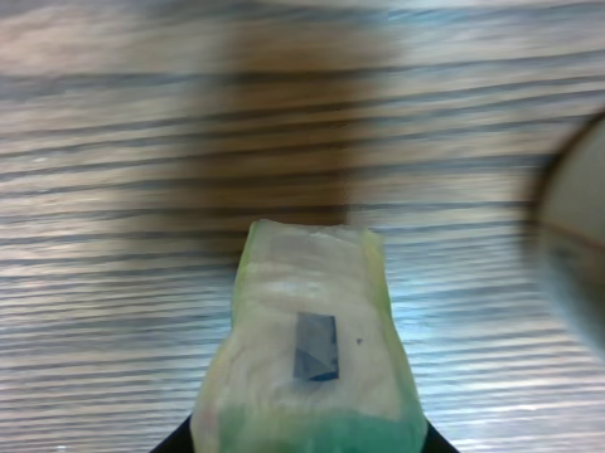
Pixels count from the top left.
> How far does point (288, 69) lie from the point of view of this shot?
3 inches
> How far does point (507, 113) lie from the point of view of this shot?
3 inches
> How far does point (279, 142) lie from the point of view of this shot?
4 inches
